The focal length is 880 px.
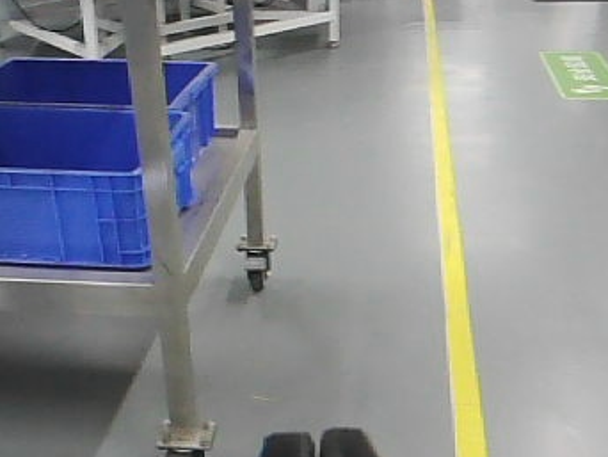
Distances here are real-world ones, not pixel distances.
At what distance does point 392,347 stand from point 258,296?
377 millimetres

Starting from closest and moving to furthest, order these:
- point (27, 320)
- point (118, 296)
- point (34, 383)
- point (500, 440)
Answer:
1. point (118, 296)
2. point (500, 440)
3. point (34, 383)
4. point (27, 320)

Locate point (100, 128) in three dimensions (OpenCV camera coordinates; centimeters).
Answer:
(-36.9, -17.9, 160.3)

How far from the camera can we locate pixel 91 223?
1350mm

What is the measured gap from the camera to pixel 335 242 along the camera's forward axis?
2.31m

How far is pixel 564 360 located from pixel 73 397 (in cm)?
98.5

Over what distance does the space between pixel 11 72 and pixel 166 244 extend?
2.669ft

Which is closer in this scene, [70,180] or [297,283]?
[70,180]

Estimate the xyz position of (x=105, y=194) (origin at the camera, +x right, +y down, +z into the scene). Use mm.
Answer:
(-298, -50, 1322)

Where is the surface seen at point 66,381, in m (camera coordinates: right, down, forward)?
(-0.478, 0.308, 1.756)

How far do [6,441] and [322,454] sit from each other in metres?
1.61

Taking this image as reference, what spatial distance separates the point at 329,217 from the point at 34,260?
117.4 centimetres

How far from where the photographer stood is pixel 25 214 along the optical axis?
1.36m

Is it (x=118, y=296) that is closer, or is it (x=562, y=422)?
(x=118, y=296)

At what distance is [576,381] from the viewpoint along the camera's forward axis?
1714 millimetres

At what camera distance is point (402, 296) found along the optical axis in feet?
6.69

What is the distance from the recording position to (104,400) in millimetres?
1692

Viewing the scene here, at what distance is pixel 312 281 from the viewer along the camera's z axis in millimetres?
2113

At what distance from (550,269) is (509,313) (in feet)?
0.83

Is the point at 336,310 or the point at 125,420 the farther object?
the point at 336,310

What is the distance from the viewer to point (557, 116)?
10.575 ft

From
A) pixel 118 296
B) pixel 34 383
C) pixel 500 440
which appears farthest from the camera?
pixel 34 383

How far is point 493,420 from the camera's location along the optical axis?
1604 mm
